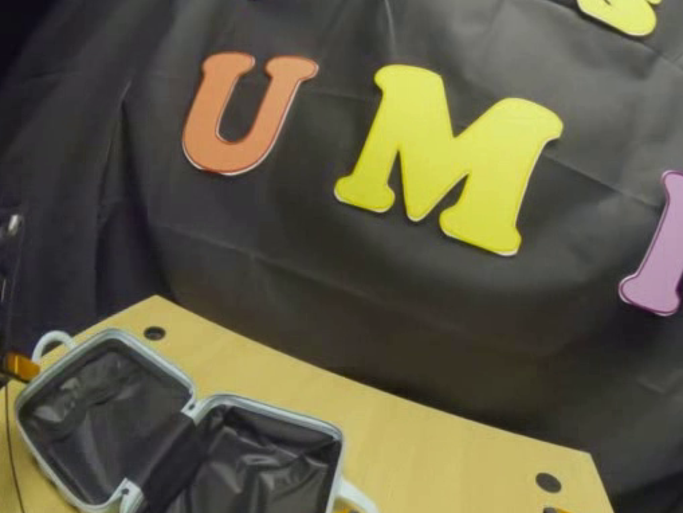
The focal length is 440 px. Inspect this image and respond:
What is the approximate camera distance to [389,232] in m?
0.82

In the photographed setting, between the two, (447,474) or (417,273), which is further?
(417,273)

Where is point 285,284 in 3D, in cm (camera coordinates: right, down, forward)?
(-12.2, 6.3, 89.5)

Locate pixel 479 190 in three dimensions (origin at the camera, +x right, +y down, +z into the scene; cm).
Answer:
(25.3, -14.9, 75.8)

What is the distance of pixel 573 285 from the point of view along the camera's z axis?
70.6 cm

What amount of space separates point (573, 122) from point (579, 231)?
0.25 m

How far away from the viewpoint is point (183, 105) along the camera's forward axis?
933 mm

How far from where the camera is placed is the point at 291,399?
0.74m

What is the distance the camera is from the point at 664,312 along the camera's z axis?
2.146 feet

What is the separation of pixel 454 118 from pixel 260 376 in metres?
0.69

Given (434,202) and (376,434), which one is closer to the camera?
(376,434)

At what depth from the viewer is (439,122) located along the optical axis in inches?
30.57

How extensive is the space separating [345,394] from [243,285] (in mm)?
352

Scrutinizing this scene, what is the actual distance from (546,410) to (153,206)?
107.3 centimetres

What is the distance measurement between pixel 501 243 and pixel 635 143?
1.225 ft

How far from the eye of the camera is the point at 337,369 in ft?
2.93

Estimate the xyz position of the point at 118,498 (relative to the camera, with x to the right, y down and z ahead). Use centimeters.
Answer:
(-27.9, 27.6, 34.9)

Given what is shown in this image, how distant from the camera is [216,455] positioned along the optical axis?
0.52m

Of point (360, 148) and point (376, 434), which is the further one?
point (360, 148)

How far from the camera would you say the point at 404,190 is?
2.642 ft

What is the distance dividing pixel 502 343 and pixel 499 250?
8.36 inches
